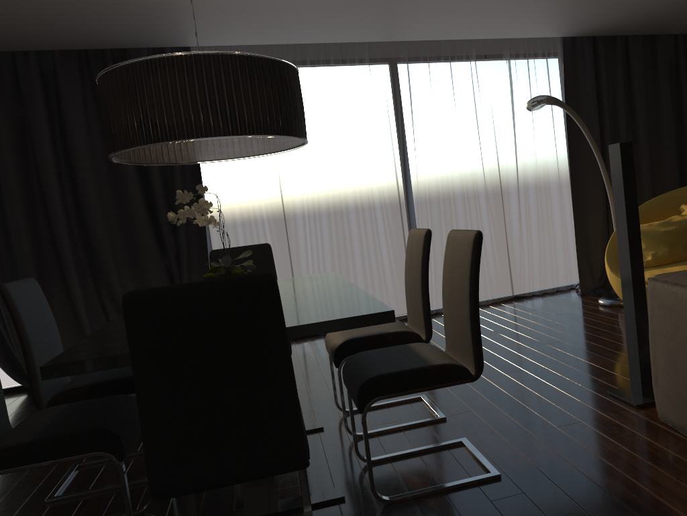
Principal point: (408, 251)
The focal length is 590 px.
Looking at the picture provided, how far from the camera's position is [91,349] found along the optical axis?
6.07 ft

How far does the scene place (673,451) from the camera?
235 centimetres

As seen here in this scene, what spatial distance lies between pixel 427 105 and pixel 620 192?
3133mm

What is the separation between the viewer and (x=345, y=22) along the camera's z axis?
14.5 ft

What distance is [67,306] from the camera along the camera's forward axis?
4.53m

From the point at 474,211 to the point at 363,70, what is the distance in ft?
5.65

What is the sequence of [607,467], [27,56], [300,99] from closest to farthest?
[607,467]
[300,99]
[27,56]

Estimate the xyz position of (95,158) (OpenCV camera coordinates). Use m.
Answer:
(-2.45, -0.73, 4.62)

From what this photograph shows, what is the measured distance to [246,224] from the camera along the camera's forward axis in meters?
5.17

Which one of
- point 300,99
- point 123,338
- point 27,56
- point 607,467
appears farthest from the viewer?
point 27,56

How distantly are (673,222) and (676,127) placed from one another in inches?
92.9

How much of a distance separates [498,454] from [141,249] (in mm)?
3467

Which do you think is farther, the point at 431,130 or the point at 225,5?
the point at 431,130

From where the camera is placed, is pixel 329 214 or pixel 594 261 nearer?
pixel 329 214

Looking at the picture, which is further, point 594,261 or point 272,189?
point 594,261

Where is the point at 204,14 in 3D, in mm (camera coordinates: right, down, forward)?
(-1348, -1570, 3903)

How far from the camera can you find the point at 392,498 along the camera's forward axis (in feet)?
7.24

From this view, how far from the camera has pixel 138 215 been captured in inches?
185

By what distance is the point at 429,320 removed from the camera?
2931mm

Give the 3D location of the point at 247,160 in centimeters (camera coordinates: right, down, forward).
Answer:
(-140, -80, 517)

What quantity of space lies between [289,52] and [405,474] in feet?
13.1

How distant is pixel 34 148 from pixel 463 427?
3.77 meters

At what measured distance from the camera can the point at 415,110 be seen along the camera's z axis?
5.66 meters
